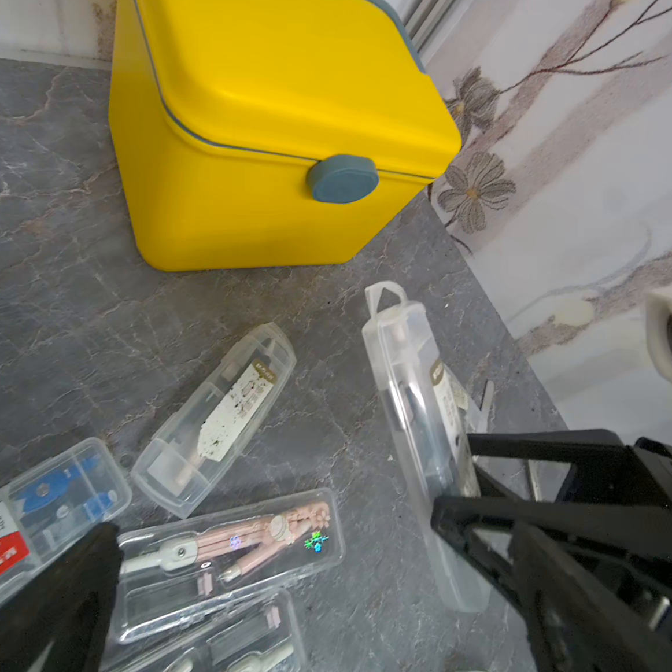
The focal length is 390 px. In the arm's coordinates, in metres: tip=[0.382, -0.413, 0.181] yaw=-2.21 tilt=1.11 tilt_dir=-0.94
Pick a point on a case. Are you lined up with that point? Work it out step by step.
Case: at (203, 562)
Spot straight below the gripper: (167, 561)
Offset right in the image ≈ 0.020 m
Offset up in the image ≈ 0.000 m
Image right, in the arm's axes = (cos(yaw), sin(yaw)) = (cos(-2.21), sin(-2.21)) = (-0.597, -0.803)
Image up, in the arm's axes = (-sin(yaw), cos(yaw)) = (0.803, -0.597)
Move = offset right × image right + offset up × image up = 0.020 × (-0.597, -0.803) + 0.000 × (0.803, -0.597) = (-0.012, -0.016) m
New position = tip + move = (0.382, -0.413) + (-0.012, -0.016) = (0.370, -0.429) m
Length of the move = √((-0.012)² + (-0.016)²) = 0.02000 m
Lined up (within 0.02 m)? 0.02000 ≥ 0.02, so no
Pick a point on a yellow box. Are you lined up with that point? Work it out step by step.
Yellow box: at (277, 102)
Spot straight below the gripper: (167, 561)
Offset right in the image ≈ -0.017 m (measured parallel to the ground, though from here the point appears right of the landing spot)
Offset up in the image ≈ 0.172 m
Image right, in the arm's axes = (cos(yaw), sin(yaw)) = (cos(-2.21), sin(-2.21)) = (-0.597, -0.803)
Image up, in the arm's axes = (-sin(yaw), cos(yaw)) = (0.803, -0.597)
Move = offset right × image right + offset up × image up = -0.017 × (-0.597, -0.803) + 0.172 × (0.803, -0.597) = (0.148, -0.089) m
New position = tip + move = (0.382, -0.413) + (0.148, -0.089) = (0.530, -0.502) m
Length of the move = √(0.148² + (-0.089)²) = 0.173 m
Lined up (within 0.02 m)? 0.173 ≥ 0.02, so no
